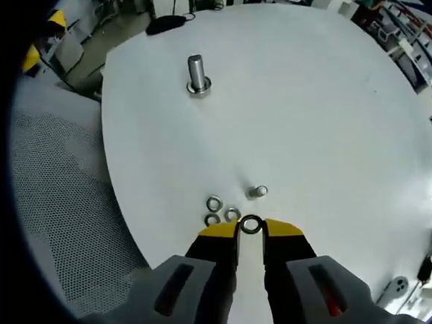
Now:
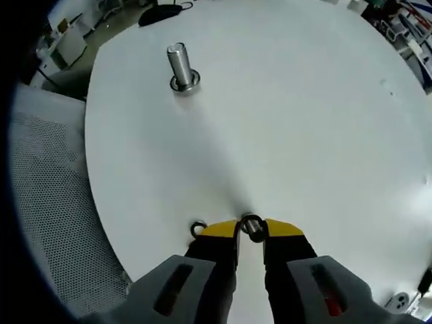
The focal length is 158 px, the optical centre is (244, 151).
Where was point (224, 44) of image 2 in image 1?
[228, 55]
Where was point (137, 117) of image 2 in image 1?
[156, 115]
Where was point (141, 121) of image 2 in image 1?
[160, 118]
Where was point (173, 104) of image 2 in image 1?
[188, 106]
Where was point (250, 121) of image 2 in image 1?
[253, 118]
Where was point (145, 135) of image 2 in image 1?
[165, 130]
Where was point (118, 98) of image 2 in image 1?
[136, 99]
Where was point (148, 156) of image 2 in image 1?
[168, 147]
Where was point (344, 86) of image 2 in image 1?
[332, 89]
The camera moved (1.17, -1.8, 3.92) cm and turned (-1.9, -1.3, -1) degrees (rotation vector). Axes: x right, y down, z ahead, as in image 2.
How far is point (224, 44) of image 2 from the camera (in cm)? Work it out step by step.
Match in image 1: (228, 55)
Lens distortion: too large to triangulate
Depth by eye: about 20.5 cm
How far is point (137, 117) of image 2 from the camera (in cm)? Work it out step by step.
Match in image 1: (156, 115)
Lens distortion: too large to triangulate
Depth by eye: about 16.0 cm
